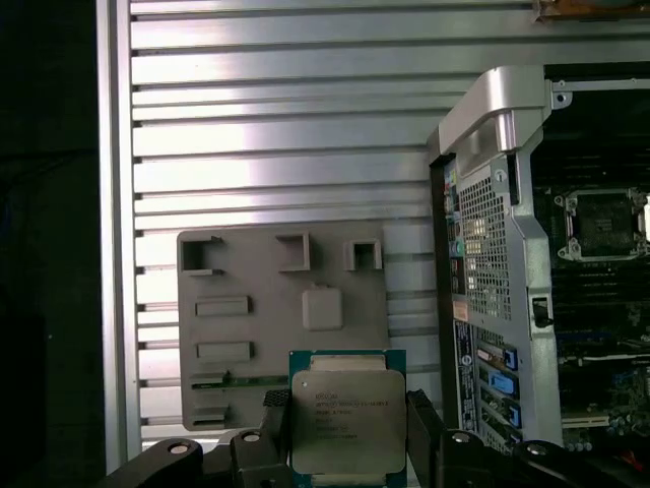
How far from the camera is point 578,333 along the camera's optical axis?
0.41m

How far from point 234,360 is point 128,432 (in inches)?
5.39

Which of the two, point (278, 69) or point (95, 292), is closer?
point (278, 69)

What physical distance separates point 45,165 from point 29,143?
110mm

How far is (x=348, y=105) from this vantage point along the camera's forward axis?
443 millimetres

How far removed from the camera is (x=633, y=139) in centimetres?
42.1

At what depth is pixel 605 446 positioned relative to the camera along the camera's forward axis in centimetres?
40.4

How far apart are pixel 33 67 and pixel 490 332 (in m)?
1.55

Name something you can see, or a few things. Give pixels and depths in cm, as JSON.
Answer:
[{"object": "grey fixture block", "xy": [254, 326], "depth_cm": 42.2}, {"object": "slatted table", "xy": [275, 121], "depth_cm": 44.0}, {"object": "computer case", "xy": [489, 203], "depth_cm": 32.2}, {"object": "socket", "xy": [602, 225], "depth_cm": 41.8}]

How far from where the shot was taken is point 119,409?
1.385ft

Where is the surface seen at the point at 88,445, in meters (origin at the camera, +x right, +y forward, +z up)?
(-0.719, 1.224, -0.607)

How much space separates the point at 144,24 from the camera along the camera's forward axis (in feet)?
1.46

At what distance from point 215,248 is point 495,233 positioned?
27.3 cm

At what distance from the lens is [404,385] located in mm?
150

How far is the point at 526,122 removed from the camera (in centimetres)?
27.3

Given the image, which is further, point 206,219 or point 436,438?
point 206,219

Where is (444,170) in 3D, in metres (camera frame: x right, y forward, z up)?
(0.126, 0.419, 0.081)
